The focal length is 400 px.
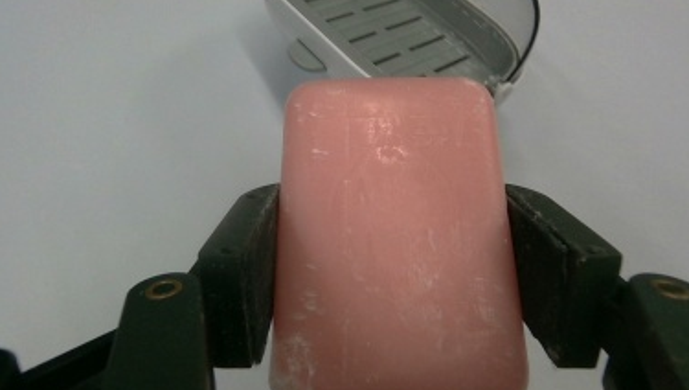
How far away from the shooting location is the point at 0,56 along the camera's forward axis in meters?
0.234

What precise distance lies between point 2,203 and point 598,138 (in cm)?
28.9

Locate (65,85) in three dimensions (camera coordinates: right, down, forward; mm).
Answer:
(-153, -60, 223)

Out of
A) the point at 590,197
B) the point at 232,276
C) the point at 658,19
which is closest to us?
the point at 232,276

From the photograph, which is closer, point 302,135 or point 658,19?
point 302,135

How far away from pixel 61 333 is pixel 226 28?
0.175m

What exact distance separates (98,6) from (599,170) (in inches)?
11.74

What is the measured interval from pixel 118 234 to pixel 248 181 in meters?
0.063

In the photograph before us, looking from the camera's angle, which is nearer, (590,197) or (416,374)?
(416,374)

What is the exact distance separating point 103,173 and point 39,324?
0.071 meters

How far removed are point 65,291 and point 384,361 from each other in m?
0.166

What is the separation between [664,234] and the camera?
0.170 metres

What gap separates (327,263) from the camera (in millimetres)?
72

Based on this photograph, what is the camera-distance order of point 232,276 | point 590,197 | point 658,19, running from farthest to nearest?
point 658,19 → point 590,197 → point 232,276

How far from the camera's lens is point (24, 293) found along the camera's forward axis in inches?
6.86

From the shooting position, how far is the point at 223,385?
0.506 feet

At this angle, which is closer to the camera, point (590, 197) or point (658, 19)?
point (590, 197)

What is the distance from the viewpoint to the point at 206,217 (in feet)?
0.607

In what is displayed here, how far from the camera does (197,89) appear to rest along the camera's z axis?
0.711 ft

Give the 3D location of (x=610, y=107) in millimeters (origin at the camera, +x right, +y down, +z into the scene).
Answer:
(137, -45, 199)

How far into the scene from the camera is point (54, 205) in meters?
0.192

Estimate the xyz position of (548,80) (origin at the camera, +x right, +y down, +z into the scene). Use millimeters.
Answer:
(109, -61, 208)

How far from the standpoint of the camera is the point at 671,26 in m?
0.218
